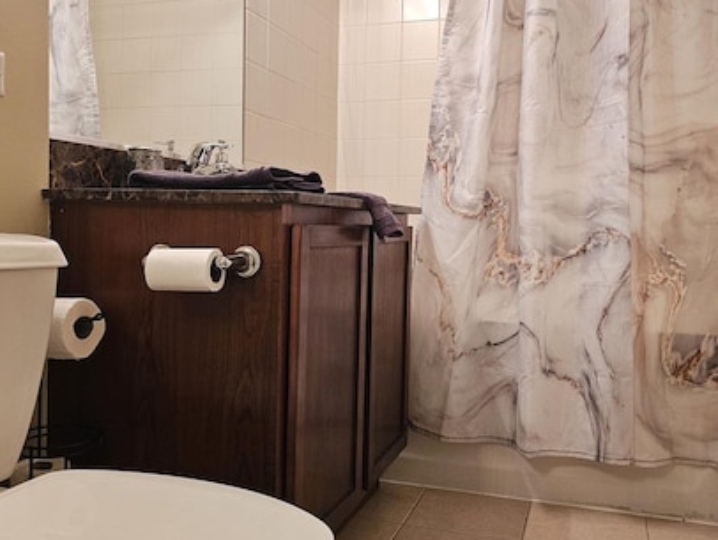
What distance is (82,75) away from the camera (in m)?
1.79

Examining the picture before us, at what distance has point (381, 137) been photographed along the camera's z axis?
3.07m

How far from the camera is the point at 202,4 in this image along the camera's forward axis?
2.25 metres

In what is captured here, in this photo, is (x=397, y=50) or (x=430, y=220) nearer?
(x=430, y=220)

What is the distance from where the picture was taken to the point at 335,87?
3079 mm

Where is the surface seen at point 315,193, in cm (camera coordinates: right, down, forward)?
(-8, -15, 148)

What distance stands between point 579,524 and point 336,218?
1.15 meters

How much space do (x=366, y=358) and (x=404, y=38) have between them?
1604 millimetres

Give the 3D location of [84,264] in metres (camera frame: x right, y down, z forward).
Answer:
(-0.53, -0.01, 1.48)

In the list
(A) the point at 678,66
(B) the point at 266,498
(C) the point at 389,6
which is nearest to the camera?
(B) the point at 266,498

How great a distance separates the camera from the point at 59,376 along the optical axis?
1.51m

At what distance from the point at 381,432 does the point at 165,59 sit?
1171 millimetres

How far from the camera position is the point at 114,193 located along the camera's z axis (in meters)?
1.45

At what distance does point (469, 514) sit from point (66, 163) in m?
1.42

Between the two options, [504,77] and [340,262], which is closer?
[340,262]

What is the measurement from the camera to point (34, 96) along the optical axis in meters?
1.48

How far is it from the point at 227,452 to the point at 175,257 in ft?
1.22

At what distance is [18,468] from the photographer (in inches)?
57.4

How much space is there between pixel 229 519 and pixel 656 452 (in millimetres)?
1556

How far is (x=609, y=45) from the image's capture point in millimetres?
2143

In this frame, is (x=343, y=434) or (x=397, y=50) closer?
(x=343, y=434)

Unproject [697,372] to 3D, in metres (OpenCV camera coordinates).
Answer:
(0.92, 0.28, 2.15)

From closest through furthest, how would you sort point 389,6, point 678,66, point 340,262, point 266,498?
point 266,498 < point 340,262 < point 678,66 < point 389,6
